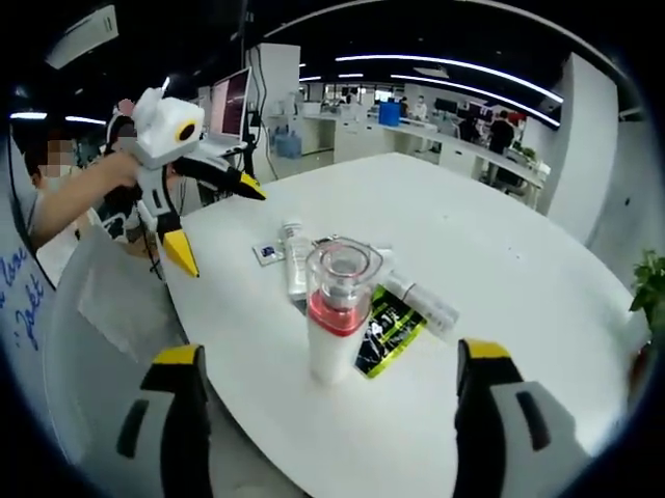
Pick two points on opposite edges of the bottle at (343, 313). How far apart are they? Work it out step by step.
Real span ≈ 4.2 cm
Edges: (307, 305), (368, 319)
Apparent span = √((368 − 307)² + (319 − 305)²) = 63 px
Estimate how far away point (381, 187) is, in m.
0.644
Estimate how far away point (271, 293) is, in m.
0.306
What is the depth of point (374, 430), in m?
0.161
